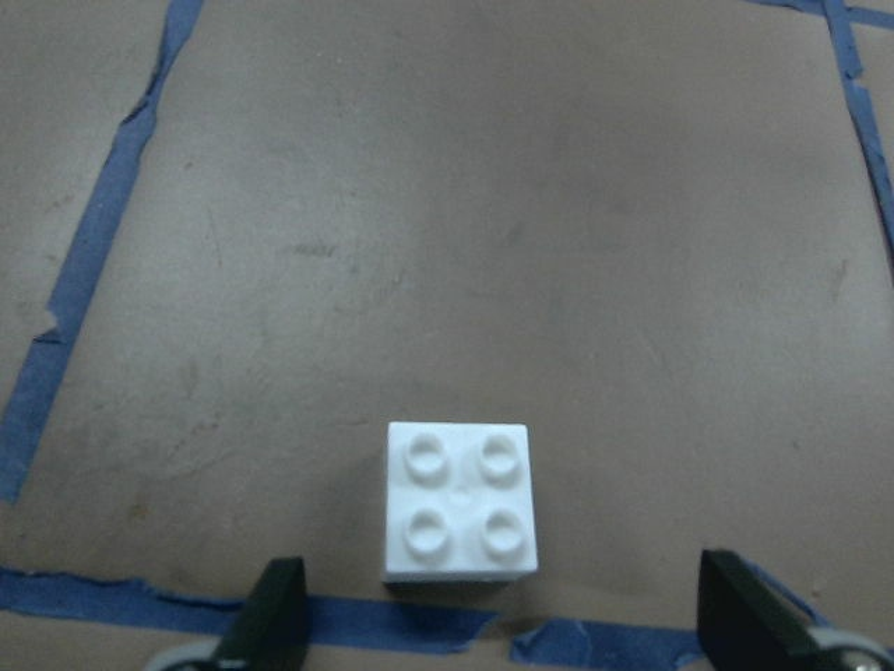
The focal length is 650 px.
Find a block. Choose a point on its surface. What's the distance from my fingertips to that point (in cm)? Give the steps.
Where the fingertips would meet: at (497, 569), depth ≈ 16.0 cm
Block: at (461, 503), depth ≈ 13.8 cm
Ahead = object depth - fingertip depth = 13.8 - 16.0 = -2.2 cm
Right of the fingertips ≈ -0.9 cm
Down from the fingertips ≈ -2.2 cm
Total distance = sqrt(ahead^2 + right^2 + down^2) = sqrt((-2.2)^2 + (-0.9)^2 + (-2.2)^2) = 3.2 cm
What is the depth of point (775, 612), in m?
0.117
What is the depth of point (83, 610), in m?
0.139
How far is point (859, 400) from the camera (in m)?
0.186
